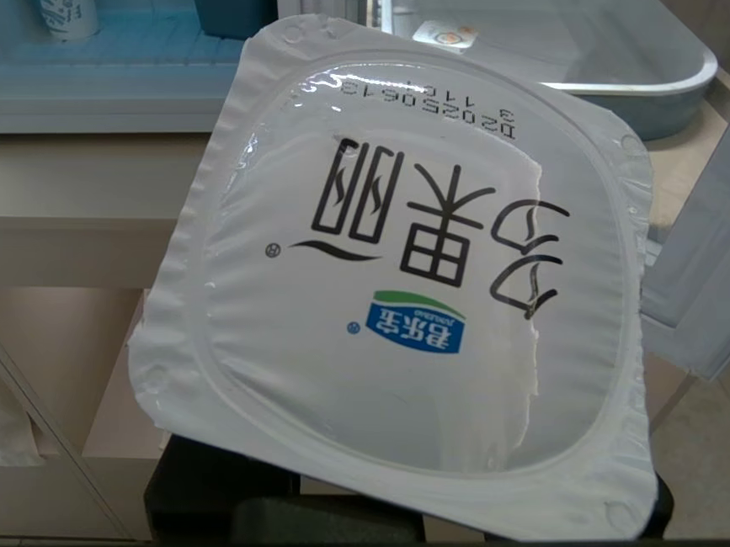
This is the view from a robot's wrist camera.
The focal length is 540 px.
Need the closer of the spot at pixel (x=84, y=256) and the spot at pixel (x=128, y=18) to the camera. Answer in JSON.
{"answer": "spot at pixel (x=84, y=256)"}
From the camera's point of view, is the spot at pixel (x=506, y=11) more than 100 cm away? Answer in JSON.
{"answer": false}
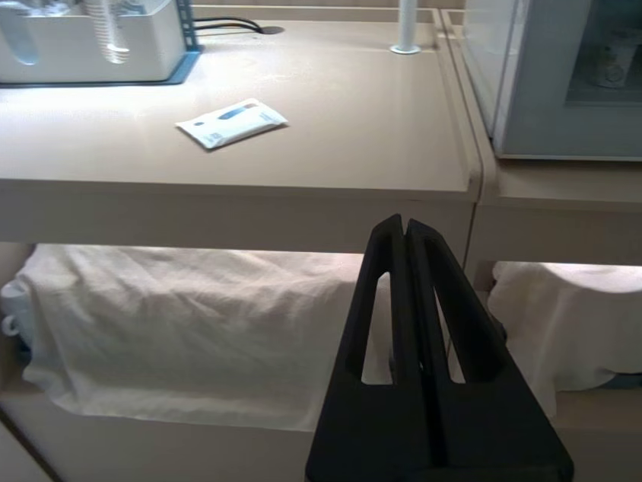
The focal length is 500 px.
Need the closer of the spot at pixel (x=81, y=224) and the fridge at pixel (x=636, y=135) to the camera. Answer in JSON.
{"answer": "fridge at pixel (x=636, y=135)"}
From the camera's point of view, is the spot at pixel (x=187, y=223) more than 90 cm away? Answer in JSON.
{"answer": false}
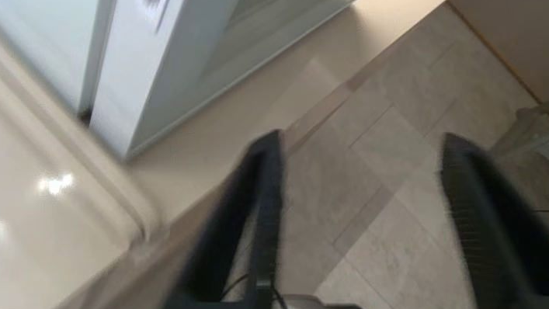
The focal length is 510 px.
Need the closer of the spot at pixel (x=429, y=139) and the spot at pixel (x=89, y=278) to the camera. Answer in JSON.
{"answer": "spot at pixel (x=89, y=278)"}
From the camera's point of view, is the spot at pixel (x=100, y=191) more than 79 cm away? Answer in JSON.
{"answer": false}
